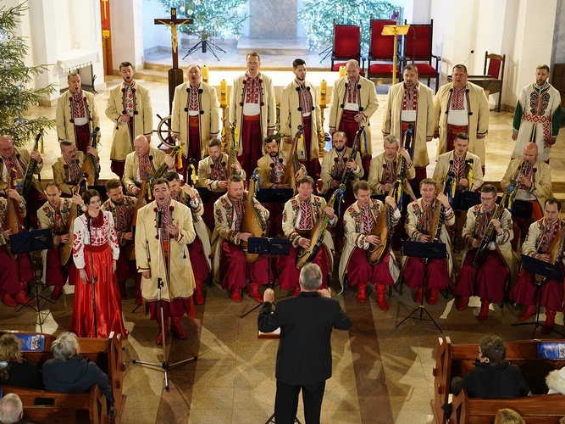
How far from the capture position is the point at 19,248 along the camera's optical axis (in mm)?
7596

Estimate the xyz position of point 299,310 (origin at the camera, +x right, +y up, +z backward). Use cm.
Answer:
(11, -66, -553)

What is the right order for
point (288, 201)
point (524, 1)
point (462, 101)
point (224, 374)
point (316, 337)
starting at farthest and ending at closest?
point (524, 1) > point (462, 101) > point (288, 201) > point (224, 374) > point (316, 337)

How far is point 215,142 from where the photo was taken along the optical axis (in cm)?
919

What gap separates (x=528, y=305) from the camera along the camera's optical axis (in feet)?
26.8

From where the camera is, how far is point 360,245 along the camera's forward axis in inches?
325

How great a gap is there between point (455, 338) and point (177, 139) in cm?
451

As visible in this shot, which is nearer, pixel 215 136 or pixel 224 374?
pixel 224 374

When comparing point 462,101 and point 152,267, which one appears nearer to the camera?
point 152,267

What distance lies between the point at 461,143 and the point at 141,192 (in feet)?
11.6

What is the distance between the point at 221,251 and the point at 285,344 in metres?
3.04

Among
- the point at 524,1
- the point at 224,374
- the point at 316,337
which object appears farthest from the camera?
the point at 524,1

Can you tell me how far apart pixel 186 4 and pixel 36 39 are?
484 centimetres

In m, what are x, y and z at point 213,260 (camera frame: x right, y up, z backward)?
(-0.71, -0.51, -8.63)

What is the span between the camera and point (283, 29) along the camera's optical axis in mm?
18986

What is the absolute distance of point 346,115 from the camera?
10.5 meters

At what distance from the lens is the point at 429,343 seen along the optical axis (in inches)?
305

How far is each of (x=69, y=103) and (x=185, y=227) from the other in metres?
3.50

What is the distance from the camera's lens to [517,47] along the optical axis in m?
13.8

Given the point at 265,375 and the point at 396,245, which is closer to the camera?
the point at 265,375

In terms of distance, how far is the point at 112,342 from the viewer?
6237mm

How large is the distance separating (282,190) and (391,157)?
1.34 metres

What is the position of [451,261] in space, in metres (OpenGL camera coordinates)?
(1.75, -0.51, -8.60)
